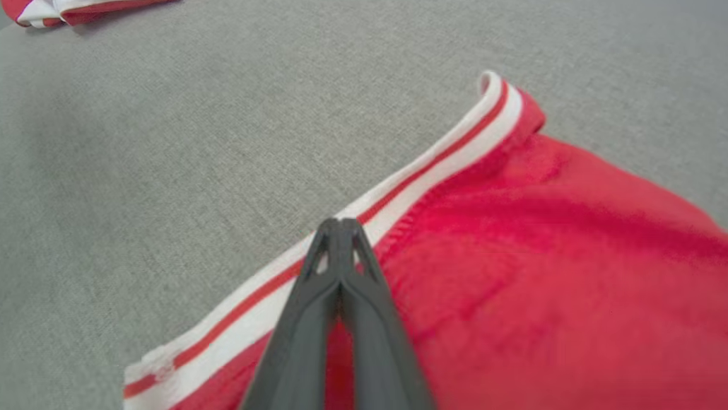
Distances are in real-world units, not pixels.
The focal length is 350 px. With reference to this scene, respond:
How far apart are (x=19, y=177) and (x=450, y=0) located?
29.2cm

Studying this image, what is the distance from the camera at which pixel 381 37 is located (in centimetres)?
21.3

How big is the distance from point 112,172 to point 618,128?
252 mm

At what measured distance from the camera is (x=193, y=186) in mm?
162

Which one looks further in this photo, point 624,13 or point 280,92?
point 624,13

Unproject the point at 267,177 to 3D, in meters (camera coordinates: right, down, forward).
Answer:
(-0.045, -0.013, 0.160)

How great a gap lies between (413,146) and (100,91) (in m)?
0.20

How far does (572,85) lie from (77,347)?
26.0 cm

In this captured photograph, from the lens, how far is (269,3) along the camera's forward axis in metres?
0.25

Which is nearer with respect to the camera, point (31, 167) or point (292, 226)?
point (292, 226)

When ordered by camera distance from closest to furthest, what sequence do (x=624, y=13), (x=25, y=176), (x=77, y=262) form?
(x=77, y=262) → (x=25, y=176) → (x=624, y=13)

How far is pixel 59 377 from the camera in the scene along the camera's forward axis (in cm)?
12.5

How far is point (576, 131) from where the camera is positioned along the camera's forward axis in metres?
0.16

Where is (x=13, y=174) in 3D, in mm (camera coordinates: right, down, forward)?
(-206, -18, 185)

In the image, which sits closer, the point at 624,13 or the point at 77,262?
the point at 77,262

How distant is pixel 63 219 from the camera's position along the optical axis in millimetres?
163

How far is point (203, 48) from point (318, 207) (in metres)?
0.15

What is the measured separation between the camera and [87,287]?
0.468 ft

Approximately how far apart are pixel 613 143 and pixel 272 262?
15.8 cm

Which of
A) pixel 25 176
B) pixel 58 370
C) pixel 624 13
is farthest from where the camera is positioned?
pixel 624 13

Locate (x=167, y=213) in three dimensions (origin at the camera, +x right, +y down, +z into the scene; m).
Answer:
(-0.092, 0.004, 0.156)

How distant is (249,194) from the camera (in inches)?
6.13

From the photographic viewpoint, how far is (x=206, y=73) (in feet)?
0.68
